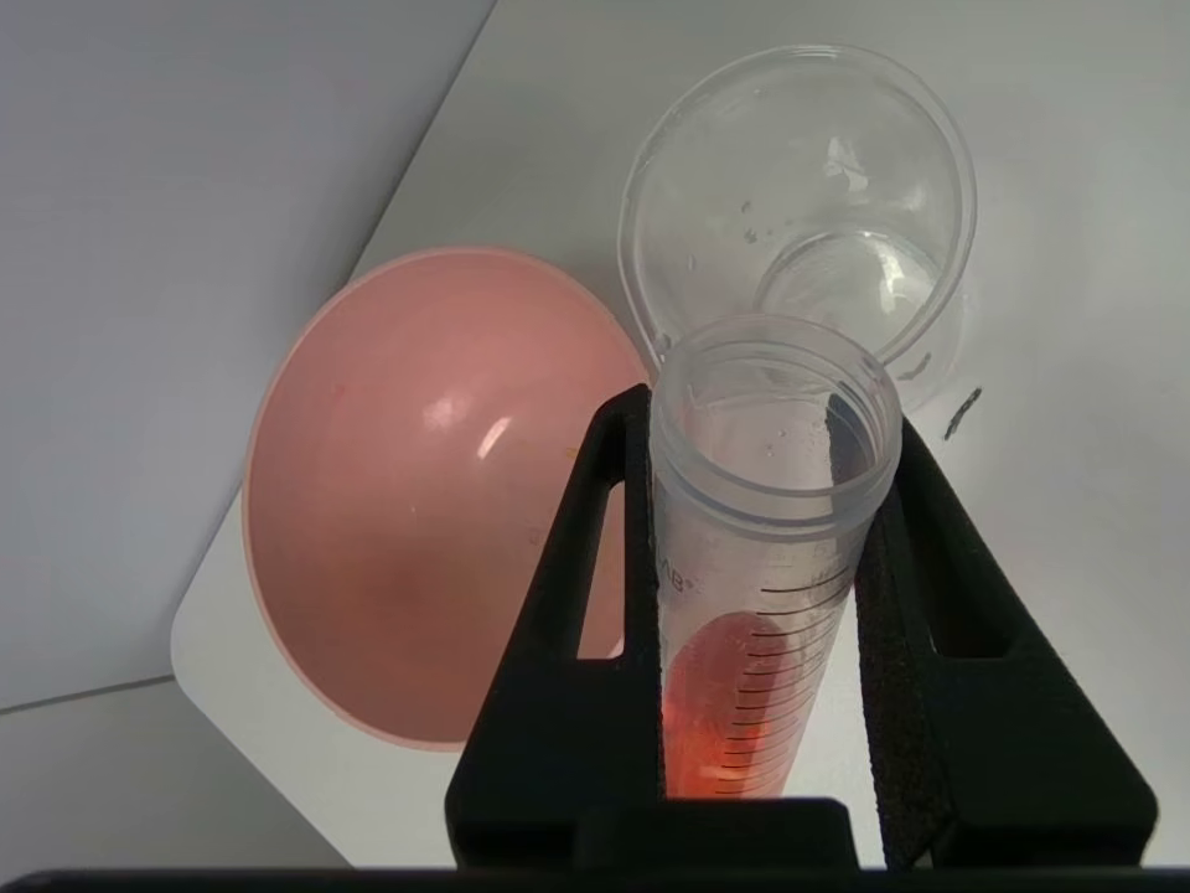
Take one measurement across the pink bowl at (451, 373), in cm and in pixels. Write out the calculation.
Actual span ~ 14.7 cm
Edges: (307, 684), (520, 255)
Apparent span = sqrt((520 - 307)**2 + (684 - 255)**2) = 479 px
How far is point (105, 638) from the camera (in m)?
0.34
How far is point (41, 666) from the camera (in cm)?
32.0
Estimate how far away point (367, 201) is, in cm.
33.6
